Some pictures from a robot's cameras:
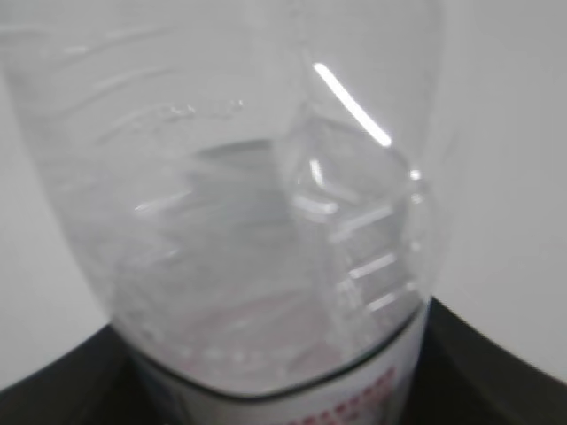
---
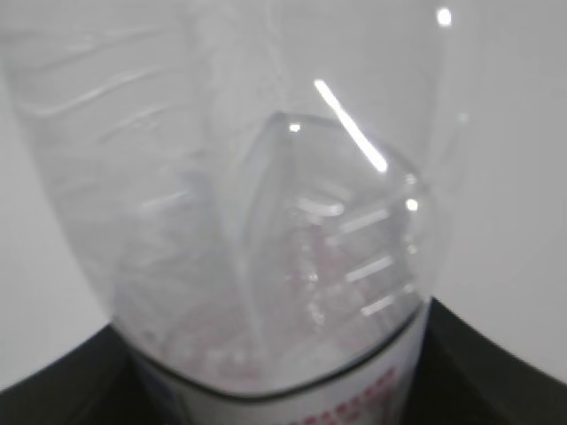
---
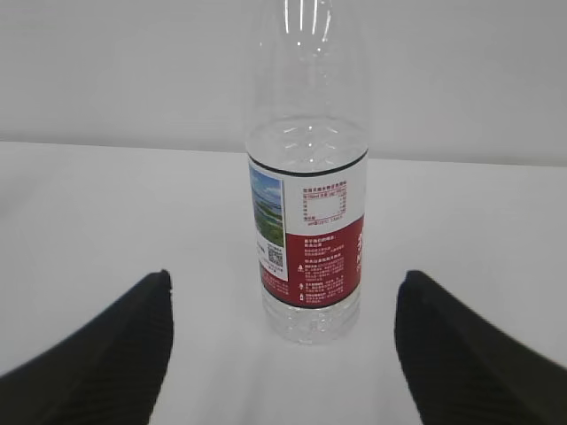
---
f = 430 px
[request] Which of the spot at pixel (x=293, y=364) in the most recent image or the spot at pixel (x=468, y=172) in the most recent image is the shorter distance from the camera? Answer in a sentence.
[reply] Between the spot at pixel (x=293, y=364) in the most recent image and the spot at pixel (x=468, y=172) in the most recent image, the lens is nearest to the spot at pixel (x=293, y=364) in the most recent image.
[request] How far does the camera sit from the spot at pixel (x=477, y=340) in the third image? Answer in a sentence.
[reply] The spot at pixel (x=477, y=340) in the third image is at a depth of 8.0 centimetres.
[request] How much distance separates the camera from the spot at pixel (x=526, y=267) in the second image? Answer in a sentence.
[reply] The distance between the lens and the spot at pixel (x=526, y=267) in the second image is 32.5 centimetres.
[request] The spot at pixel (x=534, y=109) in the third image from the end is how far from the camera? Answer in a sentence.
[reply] Judging by eye, the spot at pixel (x=534, y=109) in the third image from the end is 30.1 centimetres from the camera.
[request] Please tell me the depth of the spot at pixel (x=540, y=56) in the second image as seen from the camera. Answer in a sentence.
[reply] The depth of the spot at pixel (x=540, y=56) in the second image is 35.4 centimetres.
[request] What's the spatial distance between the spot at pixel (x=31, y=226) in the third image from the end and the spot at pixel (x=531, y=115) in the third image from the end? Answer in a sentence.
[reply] The distance separating the spot at pixel (x=31, y=226) in the third image from the end and the spot at pixel (x=531, y=115) in the third image from the end is roughly 34.8 centimetres.
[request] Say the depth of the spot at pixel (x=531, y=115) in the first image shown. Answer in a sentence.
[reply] The spot at pixel (x=531, y=115) in the first image shown lies at roughly 29.9 centimetres from the camera.
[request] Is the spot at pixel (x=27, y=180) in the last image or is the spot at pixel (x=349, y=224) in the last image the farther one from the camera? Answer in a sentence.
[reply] Measured from the camera, the farther of the spot at pixel (x=27, y=180) in the last image and the spot at pixel (x=349, y=224) in the last image is the spot at pixel (x=27, y=180) in the last image.
